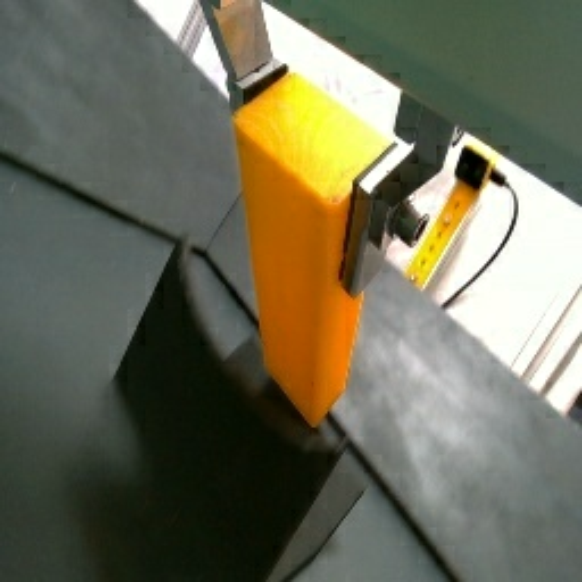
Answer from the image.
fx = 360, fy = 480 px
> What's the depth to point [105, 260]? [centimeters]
30.3 cm
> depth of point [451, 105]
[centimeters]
6.8 cm
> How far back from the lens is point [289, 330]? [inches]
6.9 in
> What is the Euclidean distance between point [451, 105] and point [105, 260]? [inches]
11.8 in
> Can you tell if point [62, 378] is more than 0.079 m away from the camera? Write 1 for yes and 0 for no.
1
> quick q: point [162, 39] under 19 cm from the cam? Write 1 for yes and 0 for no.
0
